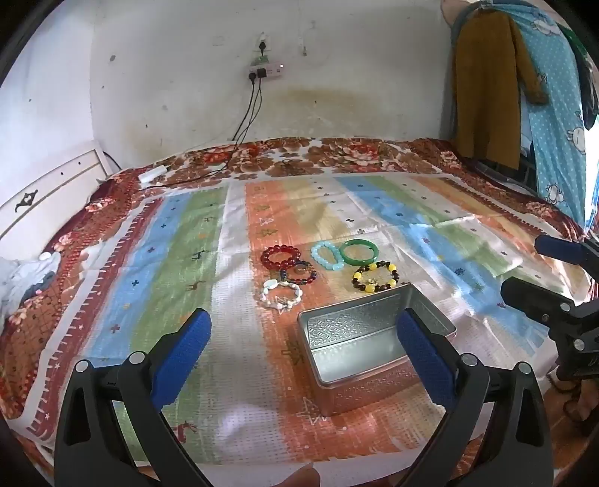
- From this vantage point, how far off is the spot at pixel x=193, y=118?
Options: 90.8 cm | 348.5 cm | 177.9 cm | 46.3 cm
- 90.8 cm
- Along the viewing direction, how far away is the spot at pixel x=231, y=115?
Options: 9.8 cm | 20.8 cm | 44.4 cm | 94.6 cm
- 94.6 cm
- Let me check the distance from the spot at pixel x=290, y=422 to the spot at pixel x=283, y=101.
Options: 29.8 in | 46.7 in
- 46.7 in
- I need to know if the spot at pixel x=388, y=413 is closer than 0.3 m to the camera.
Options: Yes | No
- Yes
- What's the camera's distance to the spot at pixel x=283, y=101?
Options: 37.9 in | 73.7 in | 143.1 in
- 37.9 in
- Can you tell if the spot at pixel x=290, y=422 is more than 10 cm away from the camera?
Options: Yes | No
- Yes
